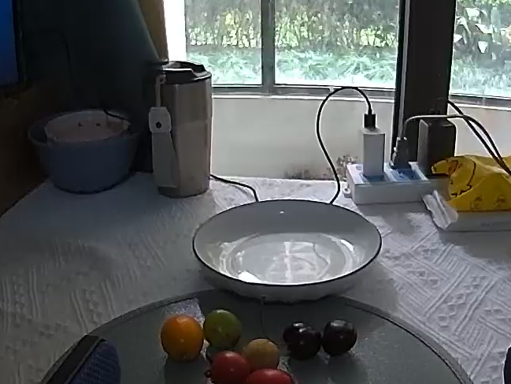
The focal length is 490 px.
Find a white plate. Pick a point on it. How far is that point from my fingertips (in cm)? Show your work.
Where the fingertips would meet: pixel (314, 332), depth ≈ 12.9 cm
White plate: pixel (279, 250), depth ≈ 48.6 cm
Ahead = object depth − fingertip depth = 48.6 − 12.9 = 35.7 cm
Right of the fingertips ≈ -3.2 cm
Down from the fingertips ≈ 1.5 cm
Distance = √(ahead² + right² + down²) = √(35.7² + (-3.2)² + 1.5²) = 35.9 cm
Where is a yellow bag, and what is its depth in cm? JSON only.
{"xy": [481, 186], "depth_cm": 51.5}
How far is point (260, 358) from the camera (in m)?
0.32
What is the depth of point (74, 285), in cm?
42.3
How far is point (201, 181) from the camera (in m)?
0.62
